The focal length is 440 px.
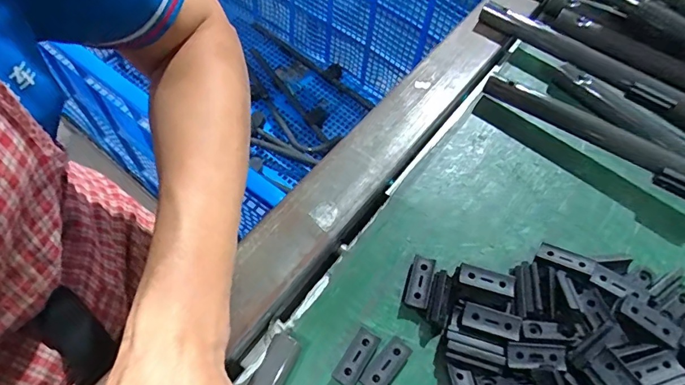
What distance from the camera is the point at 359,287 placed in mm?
296

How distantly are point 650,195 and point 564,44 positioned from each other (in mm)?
144

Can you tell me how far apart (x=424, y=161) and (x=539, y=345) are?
151 millimetres

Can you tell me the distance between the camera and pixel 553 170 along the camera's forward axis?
345mm

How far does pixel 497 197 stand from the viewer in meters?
0.333

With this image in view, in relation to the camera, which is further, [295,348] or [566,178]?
[566,178]

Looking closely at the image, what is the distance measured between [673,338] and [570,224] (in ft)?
0.304

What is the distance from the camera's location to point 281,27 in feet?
4.606

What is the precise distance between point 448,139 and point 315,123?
92.0cm

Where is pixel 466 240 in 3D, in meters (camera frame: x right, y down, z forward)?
(0.088, 0.034, 0.312)

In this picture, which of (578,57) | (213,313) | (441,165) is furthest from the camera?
(578,57)

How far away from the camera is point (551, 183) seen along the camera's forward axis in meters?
0.340

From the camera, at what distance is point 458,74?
15.00 inches

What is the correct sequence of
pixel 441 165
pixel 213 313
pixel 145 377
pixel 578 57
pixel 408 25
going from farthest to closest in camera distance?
pixel 408 25 > pixel 578 57 > pixel 441 165 > pixel 213 313 > pixel 145 377

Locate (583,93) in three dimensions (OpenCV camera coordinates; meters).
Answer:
(0.208, -0.086, 0.382)

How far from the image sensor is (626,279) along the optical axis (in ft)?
0.962

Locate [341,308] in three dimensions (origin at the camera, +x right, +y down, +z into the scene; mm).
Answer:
(-1, 76, 288)

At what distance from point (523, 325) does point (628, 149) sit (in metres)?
0.168

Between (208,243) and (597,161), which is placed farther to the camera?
(597,161)

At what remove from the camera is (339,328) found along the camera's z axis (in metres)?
0.282

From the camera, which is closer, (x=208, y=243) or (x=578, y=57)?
(x=208, y=243)

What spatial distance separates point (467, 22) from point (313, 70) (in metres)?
1.026

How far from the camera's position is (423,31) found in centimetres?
106.6
